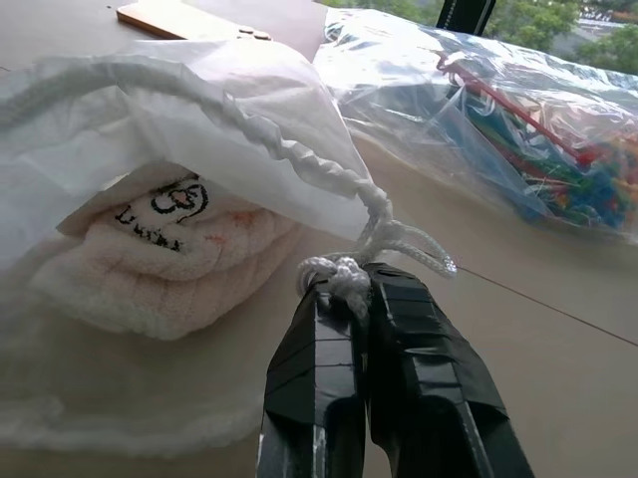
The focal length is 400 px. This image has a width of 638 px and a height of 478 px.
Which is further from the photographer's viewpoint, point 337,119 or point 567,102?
point 567,102

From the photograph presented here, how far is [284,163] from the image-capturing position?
99 millimetres

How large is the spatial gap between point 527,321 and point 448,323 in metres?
0.179

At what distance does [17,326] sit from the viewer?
0.162 meters

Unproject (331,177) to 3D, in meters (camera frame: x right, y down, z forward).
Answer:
(0.004, -0.015, 0.098)

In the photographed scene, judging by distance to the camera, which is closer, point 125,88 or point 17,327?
point 125,88

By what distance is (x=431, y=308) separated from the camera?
0.071 meters

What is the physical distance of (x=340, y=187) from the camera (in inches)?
3.86

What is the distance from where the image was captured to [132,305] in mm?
130

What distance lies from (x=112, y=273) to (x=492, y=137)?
26.6 centimetres

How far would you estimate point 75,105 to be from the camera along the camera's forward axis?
87 millimetres

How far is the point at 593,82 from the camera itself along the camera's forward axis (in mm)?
352

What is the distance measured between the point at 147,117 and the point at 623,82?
45.3cm

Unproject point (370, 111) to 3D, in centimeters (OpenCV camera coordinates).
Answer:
(4.4, -10.0, 30.4)

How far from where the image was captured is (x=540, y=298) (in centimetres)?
23.2

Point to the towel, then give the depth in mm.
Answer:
(163, 254), 127 mm

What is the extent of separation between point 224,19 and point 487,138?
1.103 feet

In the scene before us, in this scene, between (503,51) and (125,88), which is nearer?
(125,88)
